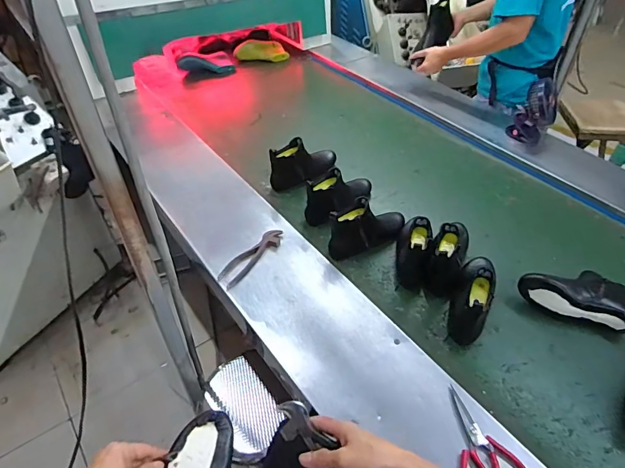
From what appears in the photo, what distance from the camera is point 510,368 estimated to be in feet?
2.578

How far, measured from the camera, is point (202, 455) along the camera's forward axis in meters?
0.563

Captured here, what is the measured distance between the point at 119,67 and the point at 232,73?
484 mm

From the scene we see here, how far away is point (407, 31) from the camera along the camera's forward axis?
6.982 feet

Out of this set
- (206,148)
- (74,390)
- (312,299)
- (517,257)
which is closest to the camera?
(312,299)

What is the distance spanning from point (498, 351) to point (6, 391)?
5.493 feet

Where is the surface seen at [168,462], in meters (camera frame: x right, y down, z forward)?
(-0.183, 0.293, 0.553)

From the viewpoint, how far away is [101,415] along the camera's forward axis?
63.31 inches

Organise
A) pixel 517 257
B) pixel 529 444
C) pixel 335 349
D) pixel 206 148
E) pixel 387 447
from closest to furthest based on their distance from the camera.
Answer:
1. pixel 387 447
2. pixel 529 444
3. pixel 335 349
4. pixel 517 257
5. pixel 206 148

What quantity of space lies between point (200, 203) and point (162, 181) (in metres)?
0.150

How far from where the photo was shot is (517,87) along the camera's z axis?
1534 mm

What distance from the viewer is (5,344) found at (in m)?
1.582

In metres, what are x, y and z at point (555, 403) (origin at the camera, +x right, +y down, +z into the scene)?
(0.445, 0.310, 0.732)

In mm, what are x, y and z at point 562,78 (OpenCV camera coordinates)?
(833, -519, 1333)

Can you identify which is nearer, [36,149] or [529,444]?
[529,444]

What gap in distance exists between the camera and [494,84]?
1.592 meters

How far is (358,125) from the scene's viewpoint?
4.893ft

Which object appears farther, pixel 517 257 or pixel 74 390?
pixel 74 390

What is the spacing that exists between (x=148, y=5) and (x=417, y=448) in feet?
5.489

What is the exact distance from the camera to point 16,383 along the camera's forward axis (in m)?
1.594

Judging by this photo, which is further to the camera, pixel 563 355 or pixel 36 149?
pixel 36 149

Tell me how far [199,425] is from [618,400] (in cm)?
73.4

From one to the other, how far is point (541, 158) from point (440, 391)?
105.8 cm
